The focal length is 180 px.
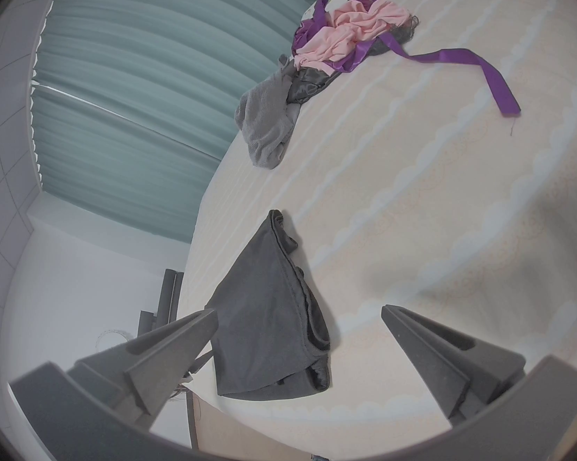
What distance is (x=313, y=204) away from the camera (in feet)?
0.765

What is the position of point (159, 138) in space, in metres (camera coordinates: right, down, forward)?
(-1.197, -0.829, 1.338)

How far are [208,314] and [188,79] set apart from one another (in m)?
1.696

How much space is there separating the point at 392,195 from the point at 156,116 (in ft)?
6.134

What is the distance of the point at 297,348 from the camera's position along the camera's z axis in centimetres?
15.6

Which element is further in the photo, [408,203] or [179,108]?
[179,108]

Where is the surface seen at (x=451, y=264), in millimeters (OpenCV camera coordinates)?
(107, 24, 92)

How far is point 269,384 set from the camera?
0.170 m

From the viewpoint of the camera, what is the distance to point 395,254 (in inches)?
5.10

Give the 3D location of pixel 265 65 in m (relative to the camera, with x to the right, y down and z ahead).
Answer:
(-0.188, -1.245, 1.053)

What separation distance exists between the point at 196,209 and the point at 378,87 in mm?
2287

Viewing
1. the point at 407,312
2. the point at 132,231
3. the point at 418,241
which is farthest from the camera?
the point at 132,231

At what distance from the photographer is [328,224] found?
201 mm

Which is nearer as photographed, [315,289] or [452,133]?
[452,133]

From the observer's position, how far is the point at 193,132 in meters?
1.377

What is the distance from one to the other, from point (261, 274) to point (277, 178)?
0.190m

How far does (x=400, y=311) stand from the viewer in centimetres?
7.6

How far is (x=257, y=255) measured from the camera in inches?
10.47

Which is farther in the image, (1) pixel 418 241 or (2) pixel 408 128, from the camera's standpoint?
(2) pixel 408 128

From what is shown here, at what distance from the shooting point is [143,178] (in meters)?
1.606

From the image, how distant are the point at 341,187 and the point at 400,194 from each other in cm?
7.4

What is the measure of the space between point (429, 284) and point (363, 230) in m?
0.075

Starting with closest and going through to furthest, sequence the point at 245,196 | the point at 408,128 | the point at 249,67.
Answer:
the point at 408,128, the point at 245,196, the point at 249,67
